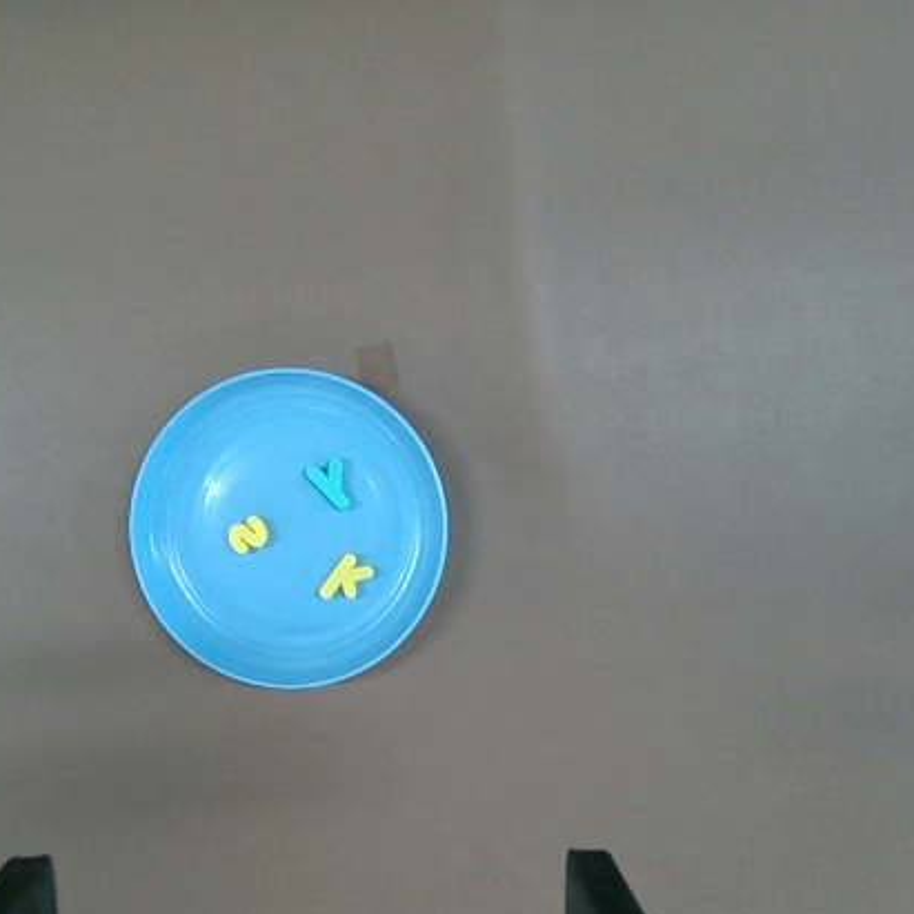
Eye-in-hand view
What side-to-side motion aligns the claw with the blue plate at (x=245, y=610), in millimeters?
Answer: left by 70
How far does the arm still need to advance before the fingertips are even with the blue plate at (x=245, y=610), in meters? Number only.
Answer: 0.391
